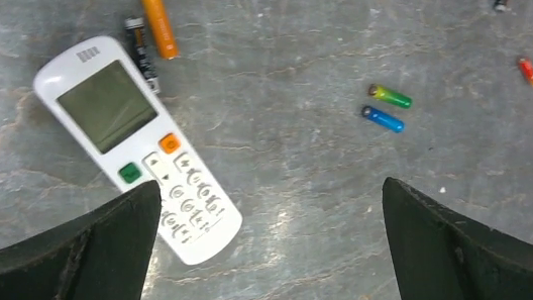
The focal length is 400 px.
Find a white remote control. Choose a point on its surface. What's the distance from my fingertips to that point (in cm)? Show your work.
Where the fingertips would meet: at (269, 192), depth: about 14.9 cm
White remote control: at (133, 144), depth: about 21.2 cm
Forward = object depth - fingertip depth = 21.2 - 14.9 = 6.3 cm
Right of the fingertips: about -7.4 cm
Down from the fingertips: about -1.7 cm
Straight-line distance = sqrt(forward^2 + right^2 + down^2) = sqrt(6.3^2 + (-7.4)^2 + (-1.7)^2) = 9.9 cm
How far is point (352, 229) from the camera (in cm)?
34.0
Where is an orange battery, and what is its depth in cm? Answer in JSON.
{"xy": [156, 18], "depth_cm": 21.8}
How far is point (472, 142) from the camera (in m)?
0.405
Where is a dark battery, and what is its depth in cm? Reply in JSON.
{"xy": [141, 54], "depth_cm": 21.7}
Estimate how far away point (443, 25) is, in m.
0.350
